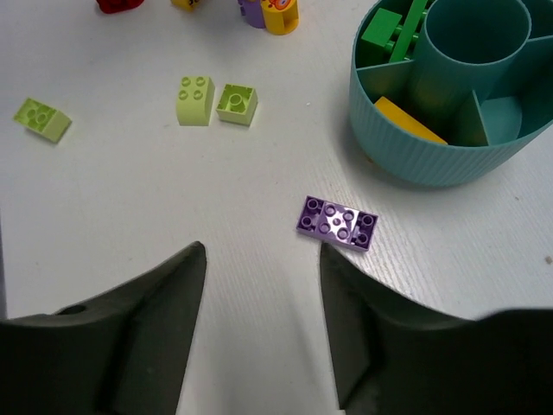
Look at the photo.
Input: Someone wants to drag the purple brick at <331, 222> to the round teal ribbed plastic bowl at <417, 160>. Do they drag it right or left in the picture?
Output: right
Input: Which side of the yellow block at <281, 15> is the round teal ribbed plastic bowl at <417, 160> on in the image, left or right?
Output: right
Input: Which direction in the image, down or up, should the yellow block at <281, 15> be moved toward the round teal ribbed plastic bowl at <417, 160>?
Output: down
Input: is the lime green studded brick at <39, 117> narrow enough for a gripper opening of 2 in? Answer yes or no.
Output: Yes.
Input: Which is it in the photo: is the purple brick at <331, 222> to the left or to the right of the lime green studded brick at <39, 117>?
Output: right
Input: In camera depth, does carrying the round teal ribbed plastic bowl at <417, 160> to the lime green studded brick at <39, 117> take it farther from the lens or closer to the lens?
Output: farther
